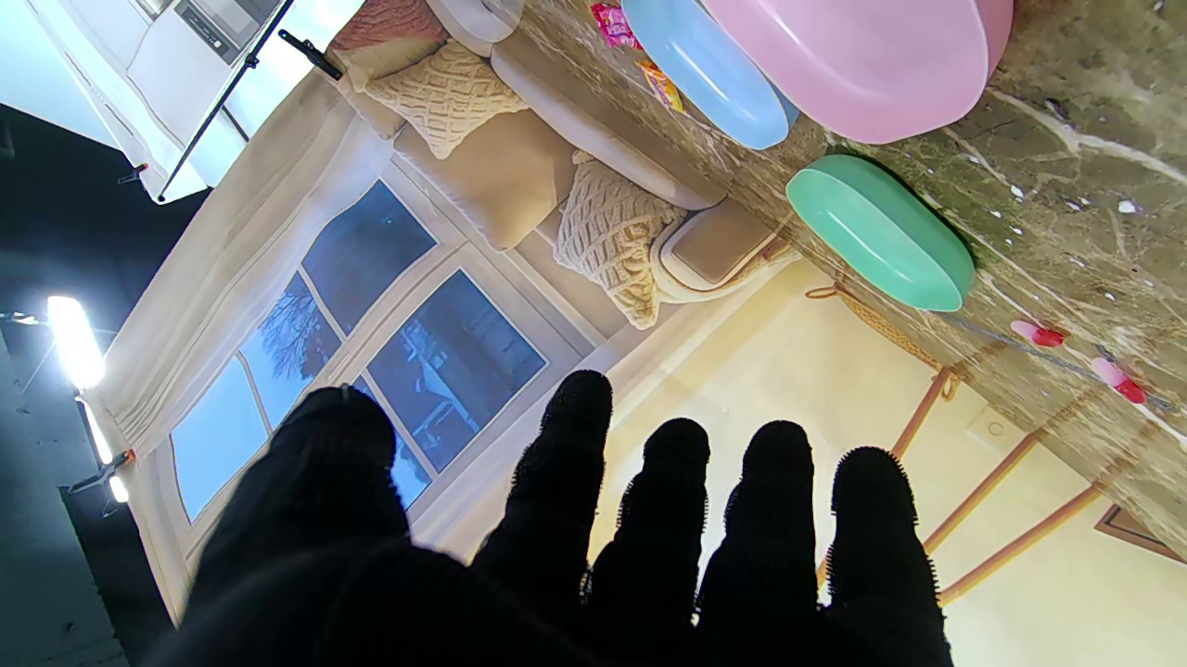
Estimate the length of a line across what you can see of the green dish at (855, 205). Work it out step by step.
Actual span ≈ 12.2 cm
Opposite edges: (810, 165), (962, 304)
Span in pixels = √((962 − 810)² + (304 − 165)²) = 206 px
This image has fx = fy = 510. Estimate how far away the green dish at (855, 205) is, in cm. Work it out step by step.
Distance from the camera = focal length × actual span ÷ span in pixels = 510 × 12.2 ÷ 206 = 30.2 cm
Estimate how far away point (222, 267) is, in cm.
95.1
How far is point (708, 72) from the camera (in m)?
0.328
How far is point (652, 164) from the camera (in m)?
0.662
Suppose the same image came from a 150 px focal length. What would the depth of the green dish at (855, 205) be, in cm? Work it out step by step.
Distance from the camera = focal length × actual span ÷ span in pixels = 150 × 12.2 ÷ 206 = 8.9 cm
